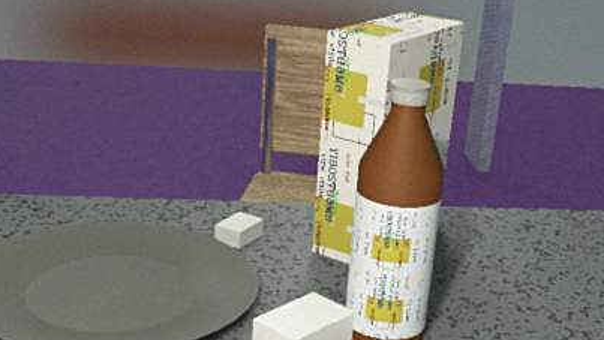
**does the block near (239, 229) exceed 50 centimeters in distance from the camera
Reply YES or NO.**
YES

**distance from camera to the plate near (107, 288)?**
81.2 centimeters

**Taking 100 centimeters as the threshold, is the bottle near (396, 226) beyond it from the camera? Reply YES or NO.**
NO

